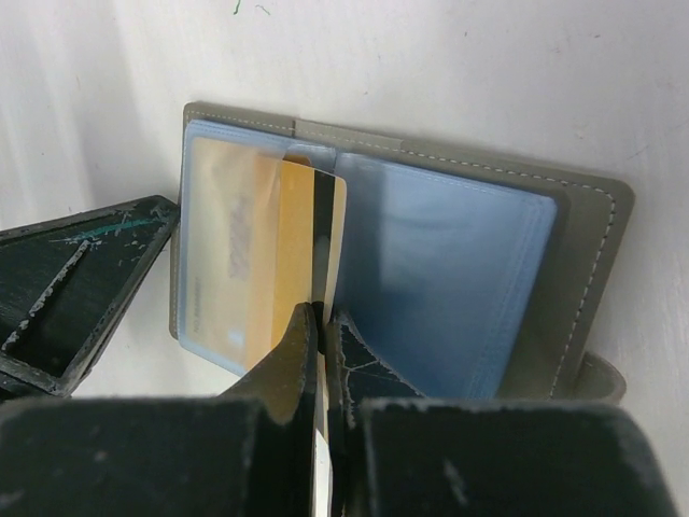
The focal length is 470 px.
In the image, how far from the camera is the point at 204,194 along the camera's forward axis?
0.181 m

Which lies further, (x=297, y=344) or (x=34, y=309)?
(x=34, y=309)

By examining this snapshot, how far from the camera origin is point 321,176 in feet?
0.476

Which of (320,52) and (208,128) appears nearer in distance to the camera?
(320,52)

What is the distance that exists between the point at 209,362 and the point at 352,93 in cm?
13.3

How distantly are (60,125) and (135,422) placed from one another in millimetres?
275

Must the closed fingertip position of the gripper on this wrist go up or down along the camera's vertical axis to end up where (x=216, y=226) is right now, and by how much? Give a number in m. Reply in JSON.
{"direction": "up", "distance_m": 0.030}

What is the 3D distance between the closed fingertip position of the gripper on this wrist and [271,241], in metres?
0.033

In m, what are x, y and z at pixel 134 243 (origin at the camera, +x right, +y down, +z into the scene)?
(-0.083, -0.006, 0.179)

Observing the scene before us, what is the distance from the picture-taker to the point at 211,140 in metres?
0.171

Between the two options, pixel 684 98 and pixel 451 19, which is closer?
pixel 684 98

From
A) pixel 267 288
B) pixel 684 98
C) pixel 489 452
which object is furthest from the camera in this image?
pixel 267 288

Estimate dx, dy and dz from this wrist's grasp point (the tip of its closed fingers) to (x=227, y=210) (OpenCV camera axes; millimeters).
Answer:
(-38, -35, 26)

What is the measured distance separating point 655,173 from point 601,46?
31 mm

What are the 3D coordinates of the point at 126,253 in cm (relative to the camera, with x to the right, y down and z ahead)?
(-8.5, -0.2, 17.8)

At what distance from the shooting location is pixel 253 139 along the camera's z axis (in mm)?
160

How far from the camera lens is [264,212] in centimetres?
16.4

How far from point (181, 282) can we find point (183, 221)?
0.028 metres

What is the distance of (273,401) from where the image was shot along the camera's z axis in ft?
0.244

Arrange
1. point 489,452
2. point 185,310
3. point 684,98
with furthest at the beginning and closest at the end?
1. point 185,310
2. point 684,98
3. point 489,452

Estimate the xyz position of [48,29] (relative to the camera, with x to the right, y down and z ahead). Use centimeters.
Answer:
(-15.8, -12.3, 24.2)

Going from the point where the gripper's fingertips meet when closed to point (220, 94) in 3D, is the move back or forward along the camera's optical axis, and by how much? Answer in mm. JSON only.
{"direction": "forward", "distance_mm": 27}

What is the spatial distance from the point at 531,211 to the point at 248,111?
10.6 centimetres

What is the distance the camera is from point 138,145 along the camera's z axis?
212mm

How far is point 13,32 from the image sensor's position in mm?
267

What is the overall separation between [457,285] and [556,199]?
0.035 m

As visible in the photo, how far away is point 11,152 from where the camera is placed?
0.968 ft
